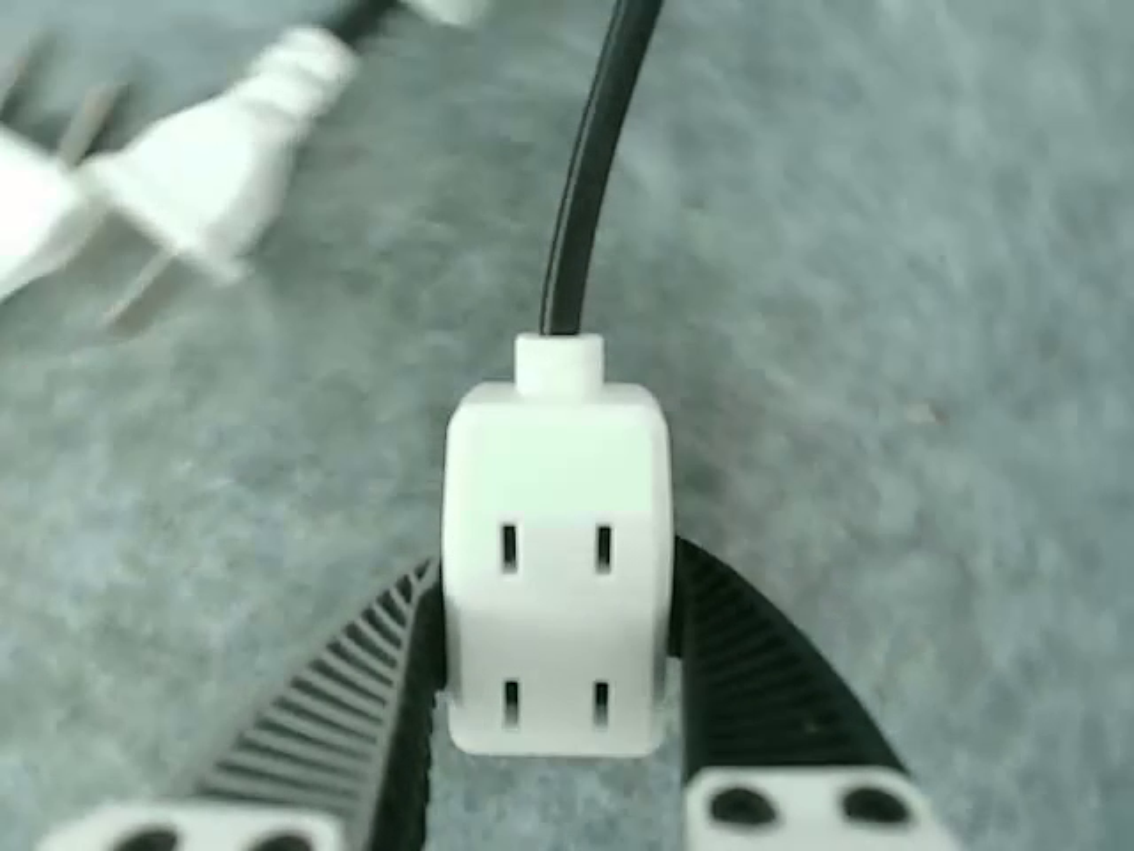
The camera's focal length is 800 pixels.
depth to the plug at (557,518) ... 10 cm
the plug at (557,518) grip opening ... 3 cm
the plug at (557,518) length ... 5 cm
